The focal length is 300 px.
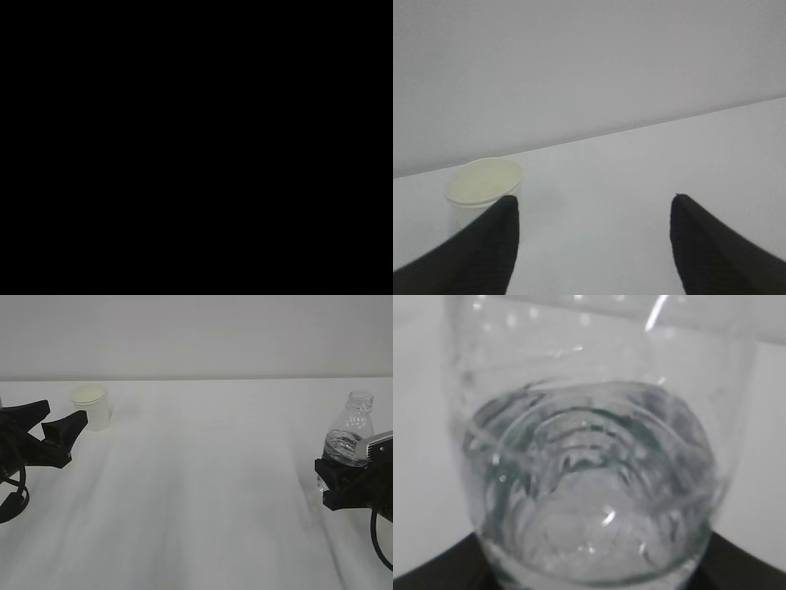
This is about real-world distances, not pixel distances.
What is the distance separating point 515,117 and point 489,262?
0.414 meters

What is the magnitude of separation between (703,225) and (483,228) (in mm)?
66

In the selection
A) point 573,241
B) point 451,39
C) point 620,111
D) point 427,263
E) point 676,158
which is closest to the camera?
point 427,263

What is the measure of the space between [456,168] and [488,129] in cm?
7.5

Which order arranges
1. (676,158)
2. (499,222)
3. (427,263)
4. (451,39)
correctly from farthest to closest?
(676,158) → (451,39) → (499,222) → (427,263)

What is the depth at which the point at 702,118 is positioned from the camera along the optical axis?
2.008ft

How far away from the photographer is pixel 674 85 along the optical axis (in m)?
0.580

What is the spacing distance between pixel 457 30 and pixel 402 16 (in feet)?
0.203

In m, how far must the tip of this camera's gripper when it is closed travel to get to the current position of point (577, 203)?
0.273

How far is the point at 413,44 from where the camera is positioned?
0.385m

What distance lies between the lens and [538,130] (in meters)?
0.517

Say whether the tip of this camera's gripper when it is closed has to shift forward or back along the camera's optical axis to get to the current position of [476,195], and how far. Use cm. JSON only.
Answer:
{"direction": "forward", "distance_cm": 17.2}

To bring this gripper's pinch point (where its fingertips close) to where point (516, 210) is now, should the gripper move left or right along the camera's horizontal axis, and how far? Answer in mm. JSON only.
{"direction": "left", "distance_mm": 30}

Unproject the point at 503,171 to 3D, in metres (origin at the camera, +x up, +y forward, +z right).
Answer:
(-0.035, 0.315, -0.090)

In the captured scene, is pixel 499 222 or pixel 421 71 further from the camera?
pixel 421 71

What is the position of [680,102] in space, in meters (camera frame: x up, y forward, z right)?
(0.069, 0.608, 0.183)

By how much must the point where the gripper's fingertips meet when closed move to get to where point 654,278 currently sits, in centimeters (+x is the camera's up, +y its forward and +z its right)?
(-10.4, 17.2, 6.1)

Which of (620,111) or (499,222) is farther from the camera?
(620,111)

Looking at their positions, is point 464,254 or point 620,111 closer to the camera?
point 464,254

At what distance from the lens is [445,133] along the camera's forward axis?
45.9cm

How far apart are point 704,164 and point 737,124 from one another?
17.2 centimetres

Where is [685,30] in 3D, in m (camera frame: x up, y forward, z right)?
(0.185, 0.524, 0.164)

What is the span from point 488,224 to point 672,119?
22.49 inches

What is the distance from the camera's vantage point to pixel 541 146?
53.8 cm

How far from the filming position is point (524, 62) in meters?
0.449

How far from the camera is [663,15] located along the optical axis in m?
0.494

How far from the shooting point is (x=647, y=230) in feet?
1.138
